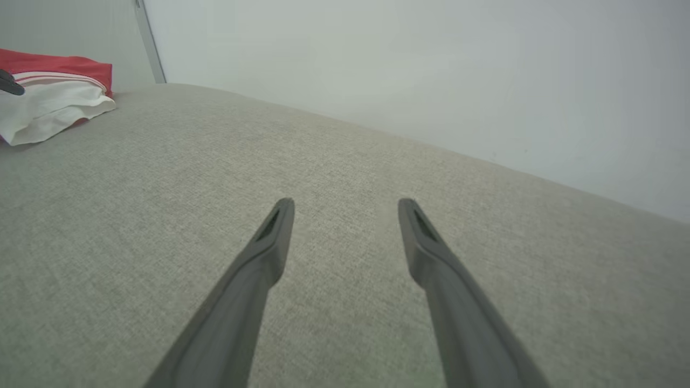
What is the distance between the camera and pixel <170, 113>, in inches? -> 13.1 in.
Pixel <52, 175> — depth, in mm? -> 207 mm.
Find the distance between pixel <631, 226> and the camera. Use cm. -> 20.5 cm.
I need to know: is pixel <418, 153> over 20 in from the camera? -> Nope.
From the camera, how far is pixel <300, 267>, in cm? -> 14.8 cm.
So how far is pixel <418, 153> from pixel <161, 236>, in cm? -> 24.7 cm.
